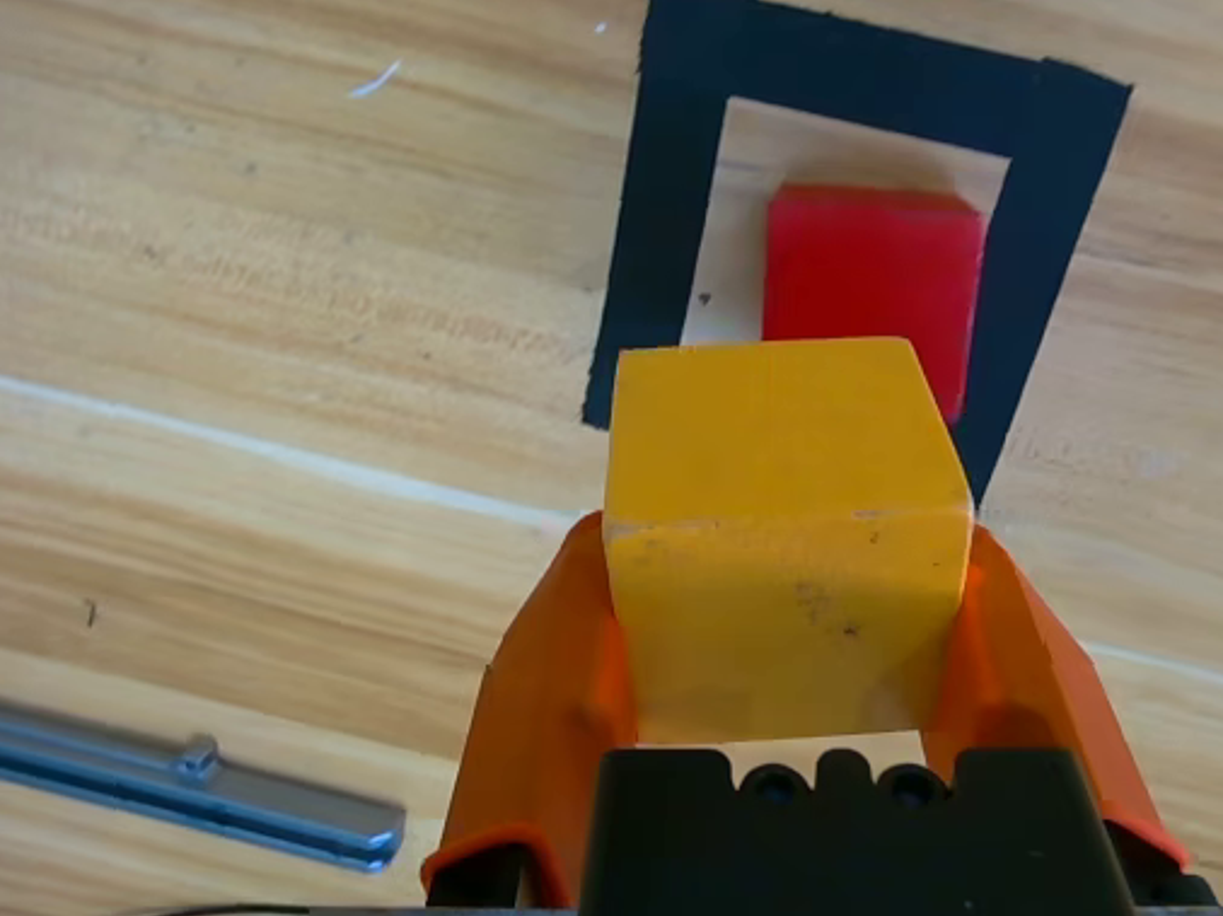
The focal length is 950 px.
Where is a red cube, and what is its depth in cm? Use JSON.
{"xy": [873, 286], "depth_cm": 17.7}
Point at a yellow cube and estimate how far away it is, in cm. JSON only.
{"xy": [784, 525], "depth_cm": 11.2}
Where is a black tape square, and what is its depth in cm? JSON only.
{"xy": [680, 182], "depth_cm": 21.3}
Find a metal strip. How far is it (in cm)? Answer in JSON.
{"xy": [182, 774], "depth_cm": 28.9}
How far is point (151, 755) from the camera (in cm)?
29.3
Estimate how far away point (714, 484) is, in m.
0.12
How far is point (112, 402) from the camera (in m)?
0.25
